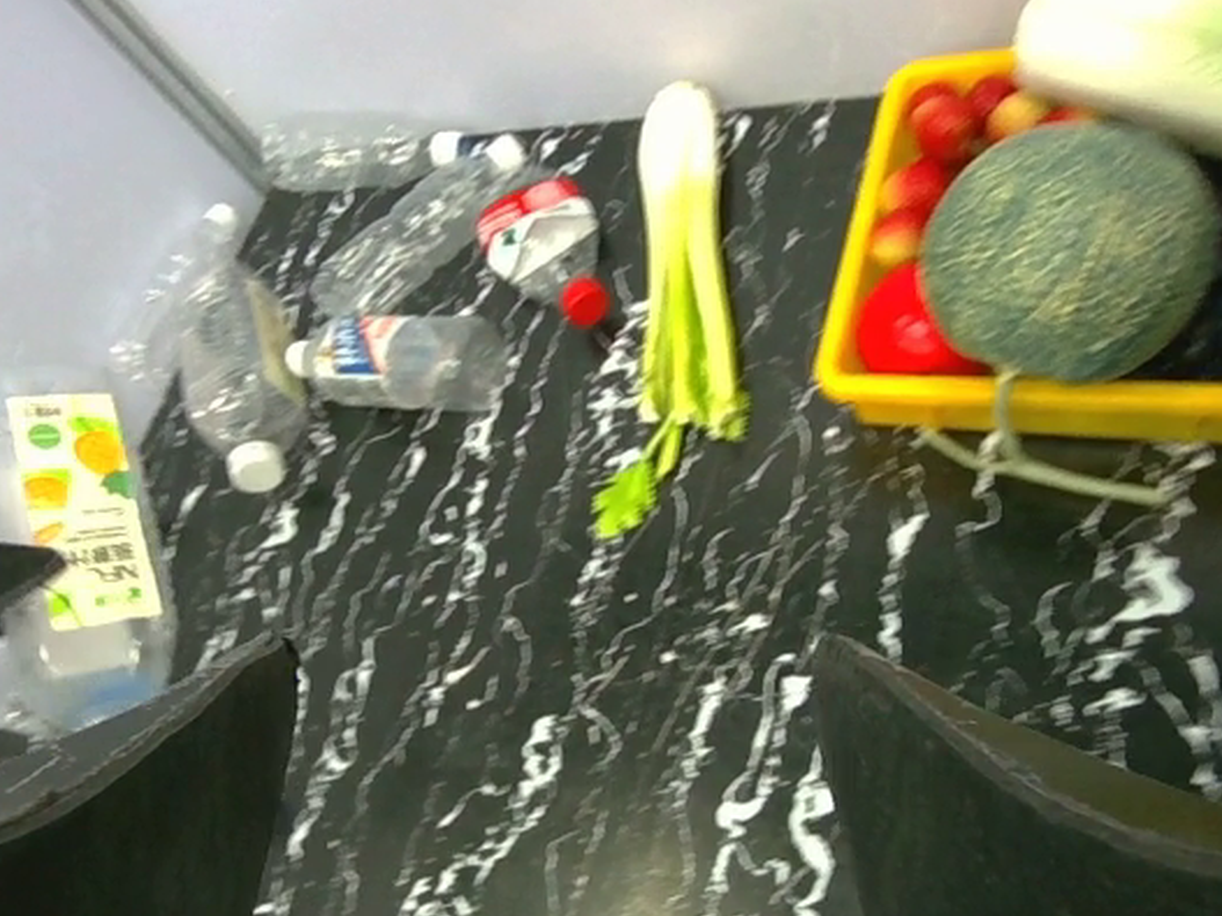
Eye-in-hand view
The width across the bottle at pixel (365, 360) works out to 7 cm.
Comparing the yellow tray at pixel (1132, 411) and the bottle at pixel (365, 360), the smaller distance from the camera belongs to the yellow tray.
In the real scene, the yellow tray at pixel (1132, 411) and the bottle at pixel (365, 360) are separated by 50 cm, point to point.
